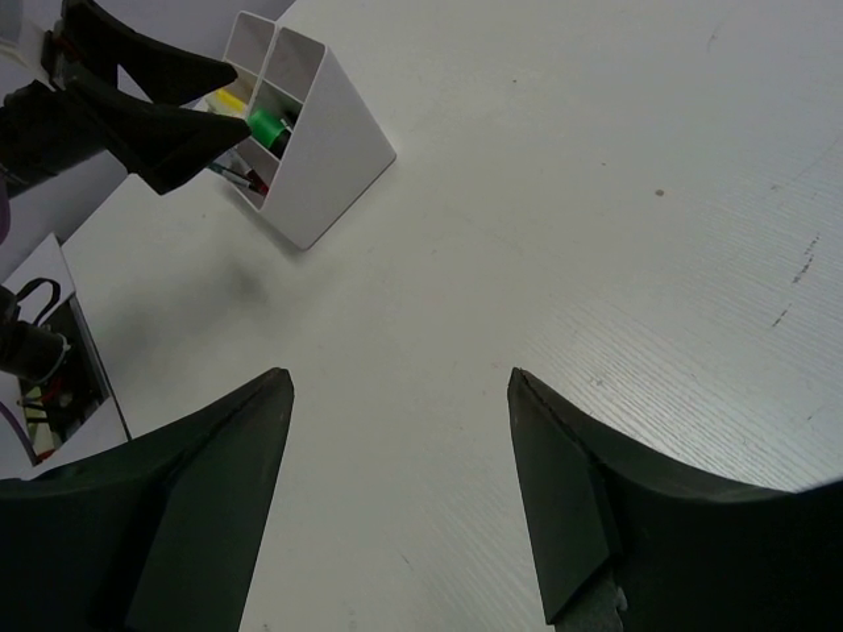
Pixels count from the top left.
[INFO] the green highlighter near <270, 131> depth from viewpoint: 51.0 cm
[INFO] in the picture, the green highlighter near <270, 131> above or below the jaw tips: Above
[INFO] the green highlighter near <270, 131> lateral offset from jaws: Left 14.6 cm
